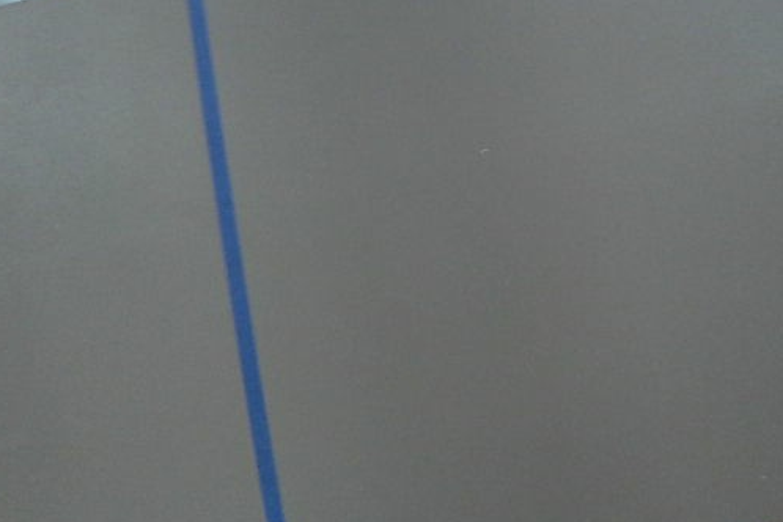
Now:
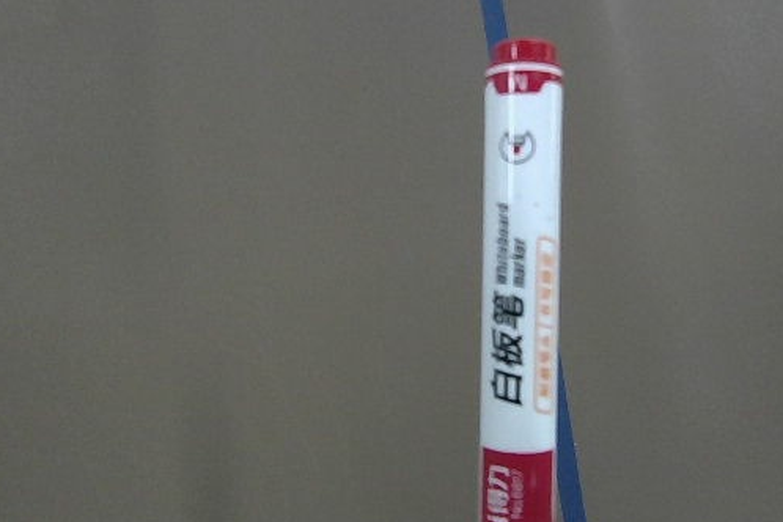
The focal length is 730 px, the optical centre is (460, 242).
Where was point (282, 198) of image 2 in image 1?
[708, 41]
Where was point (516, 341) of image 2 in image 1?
out of view
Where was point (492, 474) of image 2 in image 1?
out of view
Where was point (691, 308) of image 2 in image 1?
out of view
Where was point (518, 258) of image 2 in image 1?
out of view
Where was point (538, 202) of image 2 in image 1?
out of view
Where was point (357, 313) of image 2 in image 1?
[777, 120]
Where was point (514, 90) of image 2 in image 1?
out of view
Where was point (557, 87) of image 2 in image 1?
out of view
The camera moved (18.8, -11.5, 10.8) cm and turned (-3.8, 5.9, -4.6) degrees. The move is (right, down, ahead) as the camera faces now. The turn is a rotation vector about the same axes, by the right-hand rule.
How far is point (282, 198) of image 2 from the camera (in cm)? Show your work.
Same point in image 1: (708, 41)
Lens distortion: small
Without the rotation = (708, 41) rotated by (3.8, -5.9, 4.6) degrees = (648, 12)
Disparity in x = 648 − 282 = 366 px
Pixels from centre = 648 − 460 = 188 px
Depth = (focal length × move right − pixels from centre × move ahead) / disparity = (730 × 18.8 − 188 × 10.8) / 366 = (13724 − 2030.4) / 366 = 11693.6 / 366 = 31.9 cm
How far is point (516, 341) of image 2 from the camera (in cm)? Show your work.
Same point in image 1: out of view, so can't triangulate
Depth by eye ≈ 11.5 cm
